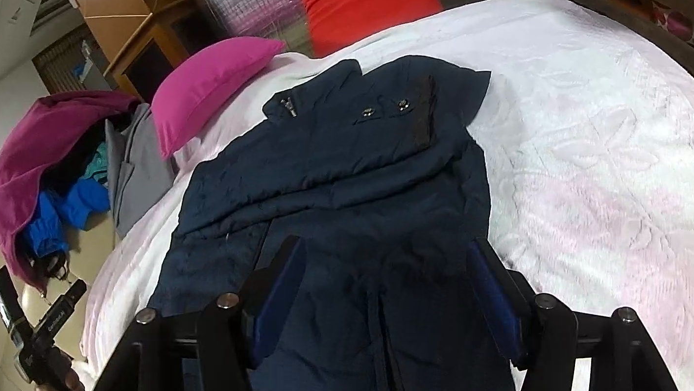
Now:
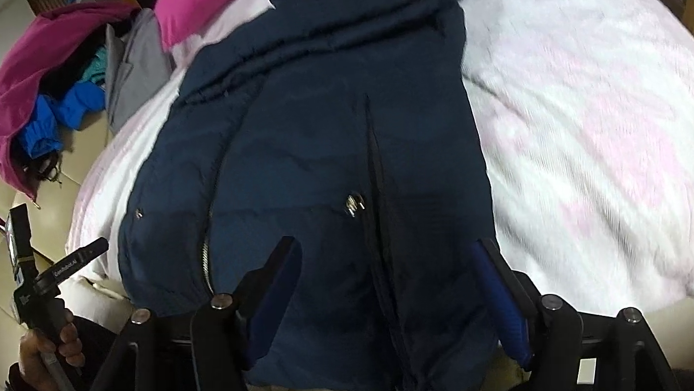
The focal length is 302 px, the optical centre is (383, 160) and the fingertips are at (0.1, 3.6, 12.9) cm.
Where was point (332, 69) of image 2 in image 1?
[337, 239]
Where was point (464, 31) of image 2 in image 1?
[486, 186]
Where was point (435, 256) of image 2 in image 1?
out of view
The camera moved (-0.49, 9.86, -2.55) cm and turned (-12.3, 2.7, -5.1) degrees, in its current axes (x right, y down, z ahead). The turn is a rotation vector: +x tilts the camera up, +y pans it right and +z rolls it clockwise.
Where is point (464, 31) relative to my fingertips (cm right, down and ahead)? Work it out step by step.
Same point in image 1: (486, 186)
Lens distortion: too large to triangulate
Depth ≈ 25.8 cm
Right of the camera ≈ 7.5 cm
Down from the camera ≈ -12.1 cm
From the fingertips = (right, down, depth) - fingertips = (7.5, -12.1, 25.8) - (0.1, 3.6, 12.9) = (7.4, -15.7, 12.9) cm
Between the fingers? no
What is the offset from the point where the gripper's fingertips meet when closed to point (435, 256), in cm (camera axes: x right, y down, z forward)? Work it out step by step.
Same point in image 1: out of view, so can't triangulate
Depth ≈ 15.9 cm
Right of the camera ≈ 2.9 cm
Down from the camera ≈ 5.3 cm
From the fingertips = (right, down, depth) - fingertips = (2.9, 5.3, 15.9) - (0.1, 3.6, 12.9) = (2.8, 1.7, 3.0) cm
Between the fingers? no
